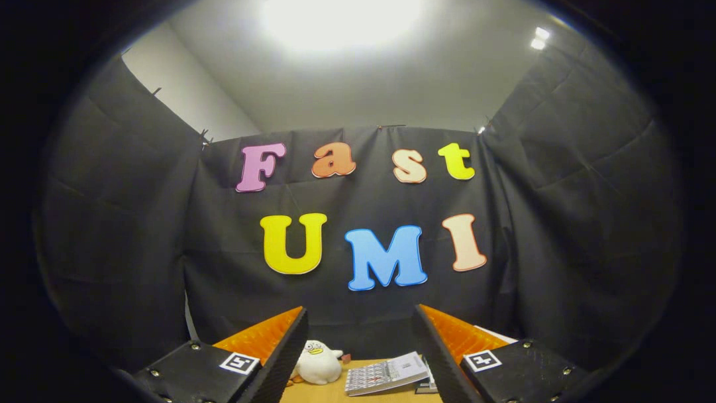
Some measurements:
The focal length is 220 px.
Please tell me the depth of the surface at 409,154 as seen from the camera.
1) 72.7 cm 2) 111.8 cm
2) 111.8 cm
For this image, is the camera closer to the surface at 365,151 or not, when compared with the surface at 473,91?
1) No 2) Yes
2) Yes
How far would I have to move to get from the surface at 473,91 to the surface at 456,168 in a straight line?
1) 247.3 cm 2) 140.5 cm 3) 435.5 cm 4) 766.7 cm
2) 140.5 cm
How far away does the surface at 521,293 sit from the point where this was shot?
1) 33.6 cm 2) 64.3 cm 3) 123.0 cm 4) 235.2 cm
2) 64.3 cm
